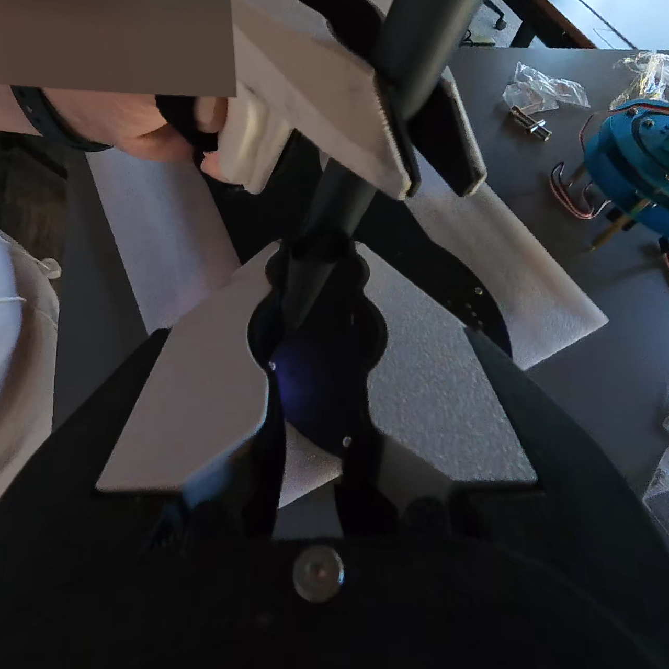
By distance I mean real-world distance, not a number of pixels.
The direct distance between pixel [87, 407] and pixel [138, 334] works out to 17.4 centimetres.
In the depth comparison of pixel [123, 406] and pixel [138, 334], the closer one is pixel [123, 406].
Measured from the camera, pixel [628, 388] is 28.3 centimetres away.
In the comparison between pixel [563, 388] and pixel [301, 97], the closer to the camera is pixel [301, 97].
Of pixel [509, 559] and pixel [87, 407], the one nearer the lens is pixel [509, 559].
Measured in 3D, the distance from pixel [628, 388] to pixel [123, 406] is 30.7 centimetres.
